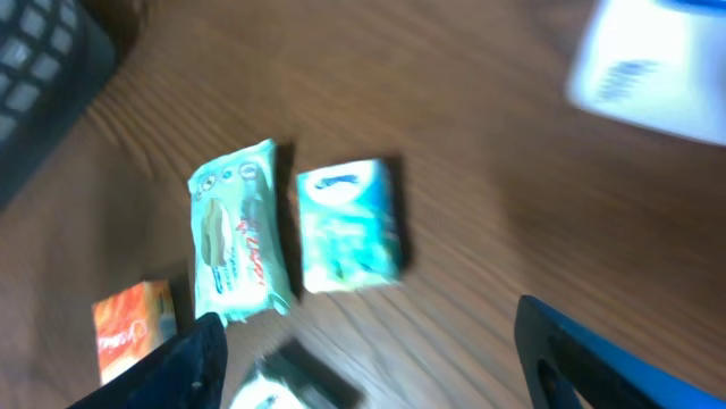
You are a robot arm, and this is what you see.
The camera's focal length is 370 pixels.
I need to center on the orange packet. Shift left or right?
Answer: left
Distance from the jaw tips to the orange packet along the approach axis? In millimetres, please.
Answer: 123
